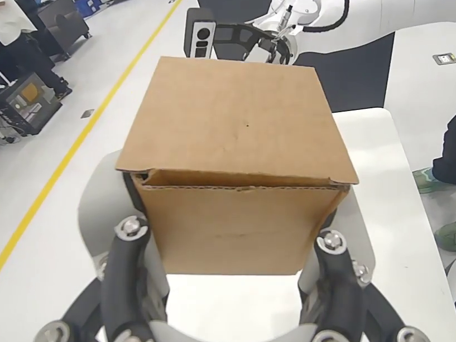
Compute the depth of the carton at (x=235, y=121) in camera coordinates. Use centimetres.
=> 10.6 centimetres
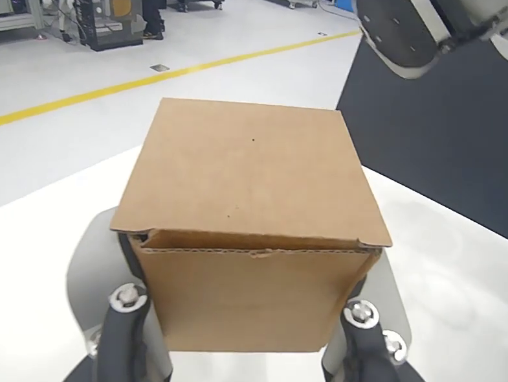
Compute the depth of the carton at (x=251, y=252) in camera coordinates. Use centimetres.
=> 9.2 centimetres
